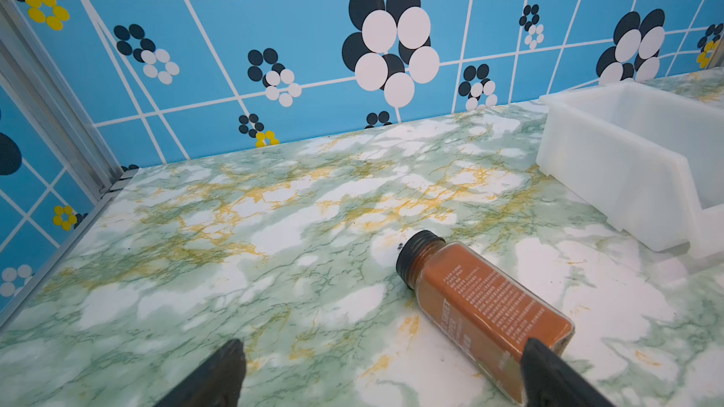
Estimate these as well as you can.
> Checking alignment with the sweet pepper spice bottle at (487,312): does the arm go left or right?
right
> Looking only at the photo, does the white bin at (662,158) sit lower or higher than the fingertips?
Higher
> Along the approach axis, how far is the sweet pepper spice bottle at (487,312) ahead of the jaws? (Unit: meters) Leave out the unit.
0.053
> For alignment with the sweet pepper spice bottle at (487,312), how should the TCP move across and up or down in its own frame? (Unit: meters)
0.064 to the right and 0.043 down
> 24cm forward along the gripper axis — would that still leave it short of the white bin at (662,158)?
Nope
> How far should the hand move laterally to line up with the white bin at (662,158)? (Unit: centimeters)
21.2 to the right
